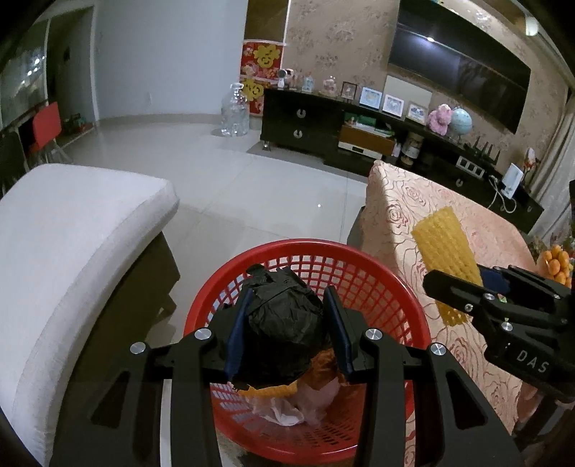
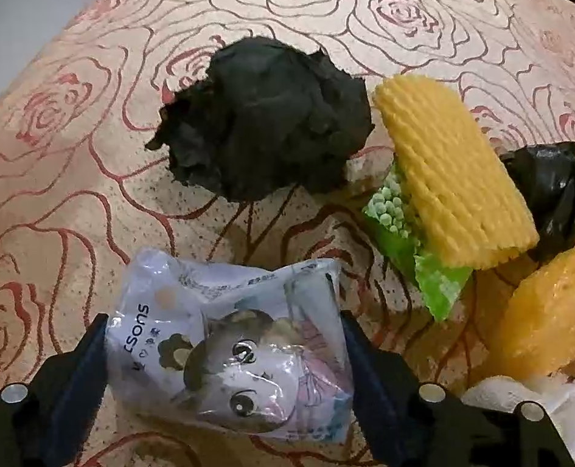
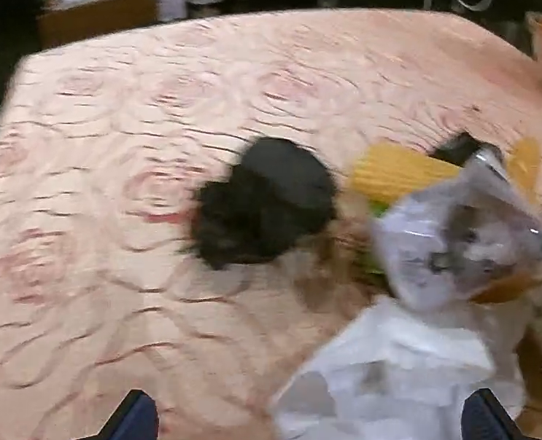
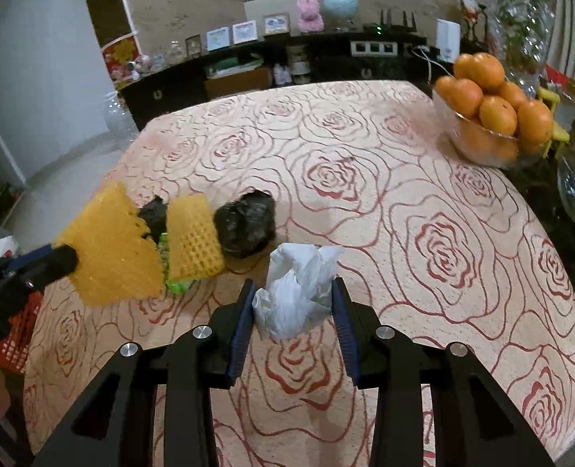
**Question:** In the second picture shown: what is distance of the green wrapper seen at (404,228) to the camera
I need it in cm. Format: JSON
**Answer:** {"result_cm": 12.5}

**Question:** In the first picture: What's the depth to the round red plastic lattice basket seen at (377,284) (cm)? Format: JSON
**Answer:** {"result_cm": 21.8}

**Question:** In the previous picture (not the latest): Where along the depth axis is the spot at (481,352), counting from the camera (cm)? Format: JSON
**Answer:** {"result_cm": 16.2}

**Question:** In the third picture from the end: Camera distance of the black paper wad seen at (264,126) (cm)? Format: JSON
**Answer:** {"result_cm": 11.2}

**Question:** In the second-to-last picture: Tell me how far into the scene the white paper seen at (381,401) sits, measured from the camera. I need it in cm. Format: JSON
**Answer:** {"result_cm": 16.6}

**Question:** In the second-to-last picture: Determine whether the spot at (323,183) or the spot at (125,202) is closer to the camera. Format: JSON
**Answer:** {"result": "spot at (323,183)"}

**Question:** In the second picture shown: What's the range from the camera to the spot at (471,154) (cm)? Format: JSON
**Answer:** {"result_cm": 12.2}

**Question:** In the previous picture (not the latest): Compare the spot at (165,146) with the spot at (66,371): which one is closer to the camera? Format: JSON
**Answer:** {"result": "spot at (66,371)"}

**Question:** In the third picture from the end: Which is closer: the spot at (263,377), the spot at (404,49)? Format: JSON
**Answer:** {"result": "spot at (263,377)"}

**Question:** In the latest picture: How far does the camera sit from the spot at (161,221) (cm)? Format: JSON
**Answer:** {"result_cm": 21.9}

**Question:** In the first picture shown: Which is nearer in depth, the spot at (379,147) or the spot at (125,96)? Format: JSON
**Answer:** {"result": "spot at (379,147)"}

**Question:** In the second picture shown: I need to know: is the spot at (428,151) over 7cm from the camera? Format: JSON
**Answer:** {"result": true}

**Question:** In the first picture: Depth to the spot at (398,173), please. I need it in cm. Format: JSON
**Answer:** {"result_cm": 55.2}

